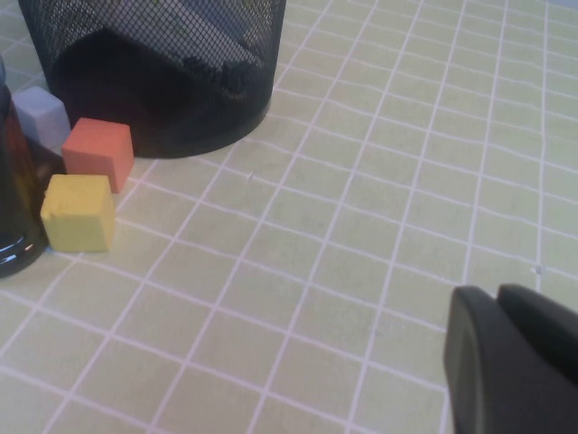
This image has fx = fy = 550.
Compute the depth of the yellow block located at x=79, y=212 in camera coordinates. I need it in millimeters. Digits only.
342
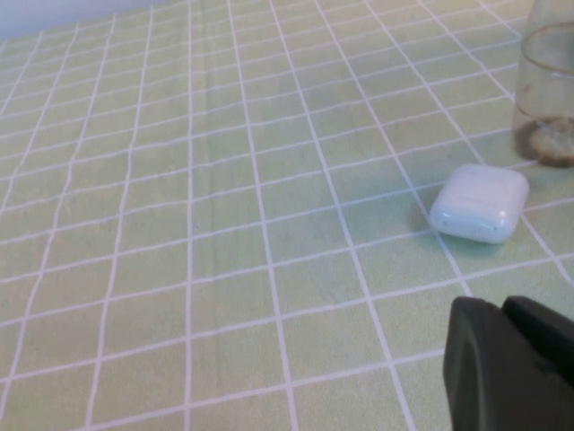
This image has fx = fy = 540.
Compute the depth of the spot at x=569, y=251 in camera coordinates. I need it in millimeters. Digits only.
279
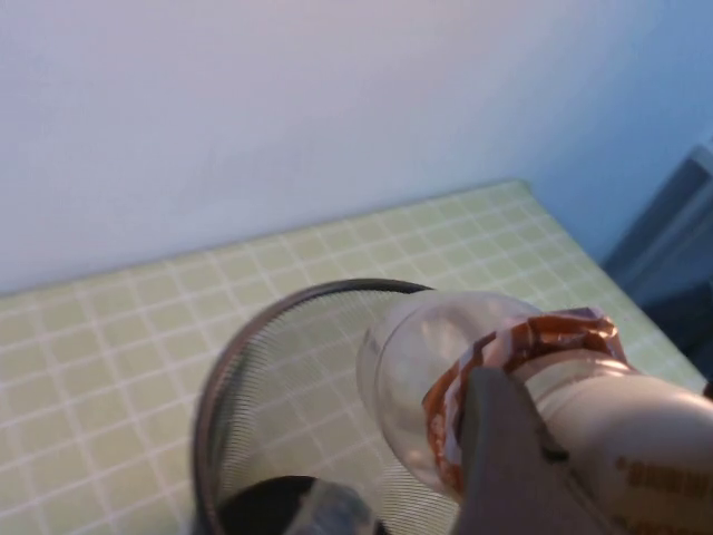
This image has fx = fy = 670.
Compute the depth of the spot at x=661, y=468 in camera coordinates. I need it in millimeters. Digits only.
105
